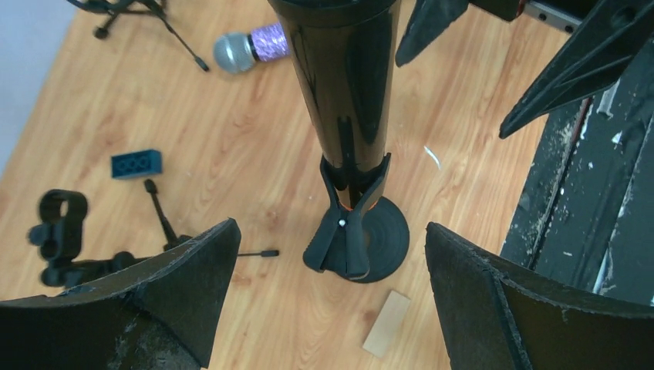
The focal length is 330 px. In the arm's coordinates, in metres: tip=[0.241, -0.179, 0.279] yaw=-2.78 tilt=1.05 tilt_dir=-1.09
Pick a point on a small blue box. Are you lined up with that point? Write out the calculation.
Small blue box: at (139, 163)
Where the gripper would land if lowered vertically: (345, 229)
Error right in the picture ≈ -0.312 m
Error up in the picture ≈ 0.091 m
Picture right, in the arm's axes = (cos(yaw), sin(yaw)) = (cos(-2.78), sin(-2.78)) = (-0.935, -0.354)
Picture up, in the arm's axes = (-sin(yaw), cos(yaw)) = (0.354, -0.935)
Move = error right * picture right + error up * picture up = -0.312 * (-0.935, -0.354) + 0.091 * (0.354, -0.935) = (0.324, 0.025) m
Goal = tip + move = (0.241, -0.179) + (0.324, 0.025) = (0.565, -0.154) m
Distance to move = sqrt(0.324^2 + 0.025^2) = 0.325 m
Lined up (within 0.02 m)? 0.325 >= 0.02, so no
